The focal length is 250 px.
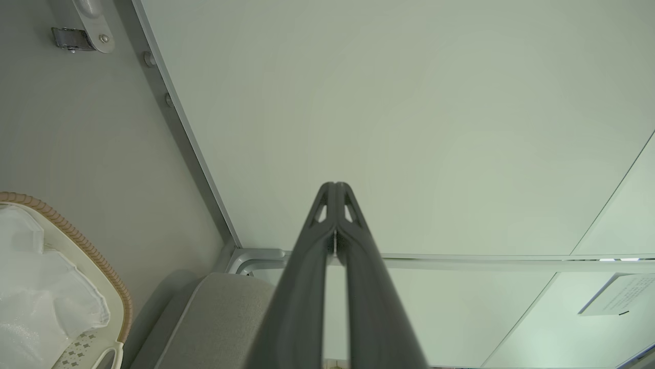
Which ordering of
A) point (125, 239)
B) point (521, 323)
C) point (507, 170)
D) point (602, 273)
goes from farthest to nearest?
point (521, 323)
point (602, 273)
point (507, 170)
point (125, 239)

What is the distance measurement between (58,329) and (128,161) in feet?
1.110

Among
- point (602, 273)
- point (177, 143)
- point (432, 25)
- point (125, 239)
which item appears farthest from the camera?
point (602, 273)

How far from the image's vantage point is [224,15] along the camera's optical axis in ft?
1.597

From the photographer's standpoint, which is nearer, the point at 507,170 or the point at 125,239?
the point at 125,239

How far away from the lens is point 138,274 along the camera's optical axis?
572 millimetres

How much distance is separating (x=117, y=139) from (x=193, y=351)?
0.474 m

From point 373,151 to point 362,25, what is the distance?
283 millimetres

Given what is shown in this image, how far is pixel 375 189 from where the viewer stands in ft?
2.325

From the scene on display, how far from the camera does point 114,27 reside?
0.512 meters

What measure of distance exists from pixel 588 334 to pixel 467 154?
51.07 inches

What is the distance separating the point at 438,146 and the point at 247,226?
0.637 meters

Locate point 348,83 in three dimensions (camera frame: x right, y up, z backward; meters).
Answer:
(0.043, 0.200, -0.545)

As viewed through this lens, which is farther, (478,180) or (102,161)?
(478,180)

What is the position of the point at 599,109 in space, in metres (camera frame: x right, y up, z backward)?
(0.583, 0.142, -0.512)

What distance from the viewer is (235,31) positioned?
0.504 metres

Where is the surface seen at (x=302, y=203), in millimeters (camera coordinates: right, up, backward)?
(-78, -83, -764)

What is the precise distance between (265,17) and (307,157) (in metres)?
0.324

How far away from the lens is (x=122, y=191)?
534 mm

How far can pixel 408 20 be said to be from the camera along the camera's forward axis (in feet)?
1.523

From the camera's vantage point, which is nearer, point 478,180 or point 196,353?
point 196,353

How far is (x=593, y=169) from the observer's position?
59.8 cm

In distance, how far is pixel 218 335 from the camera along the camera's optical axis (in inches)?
20.44
